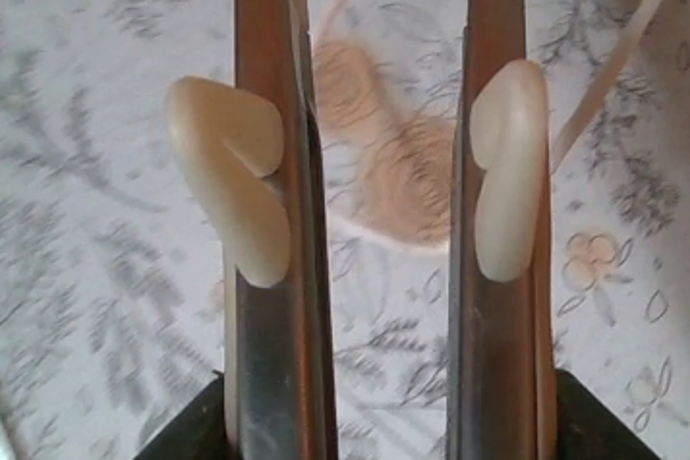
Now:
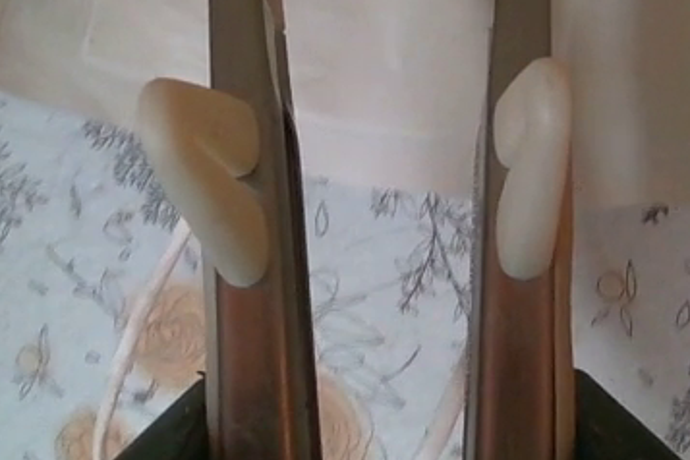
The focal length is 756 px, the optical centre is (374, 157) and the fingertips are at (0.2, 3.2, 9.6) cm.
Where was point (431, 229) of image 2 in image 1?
[573, 5]
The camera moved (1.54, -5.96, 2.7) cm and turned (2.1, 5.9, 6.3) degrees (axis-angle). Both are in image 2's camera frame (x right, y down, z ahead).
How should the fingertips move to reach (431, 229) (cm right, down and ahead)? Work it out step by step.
Same point in image 1: (573, 5)
Lens distortion: small
With the camera's turn undone = (573, 5) rotated by (-2.1, -5.9, -6.3) degrees = (475, 20)
Shift in y = 20 - 229 = -209 px
Pixels from centre = 20 - 157 = -137 px
Depth = (focal length * move down - pixels from centre * move ahead) / shift = (756 * (-5.96) - (-137) * 2.7) / (-209) = (-4505.76 - (-369.9)) / (-209) = -4135.86 / (-209) = 19.8 cm
Right of the camera = (x - centre x) * depth / focal length = (431 - 374) * 19.8 / 756 = 1.5 cm
Down from the camera = (y - centre y) * depth / focal length = (229 - 157) * 19.8 / 756 = 1.9 cm
Offset = (right, down, depth) - fingertips = (1.5, 1.9, 19.8) - (0.2, 3.2, 9.6) = (1.3, -1.3, 10.2) cm
Between the fingers? no
